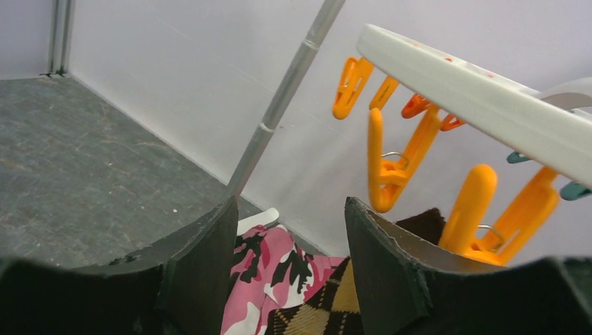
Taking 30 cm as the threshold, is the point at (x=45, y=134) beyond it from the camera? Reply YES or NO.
YES.
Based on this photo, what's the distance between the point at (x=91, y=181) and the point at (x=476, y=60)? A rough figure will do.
~68 cm.
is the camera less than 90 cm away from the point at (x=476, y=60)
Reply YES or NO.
YES.
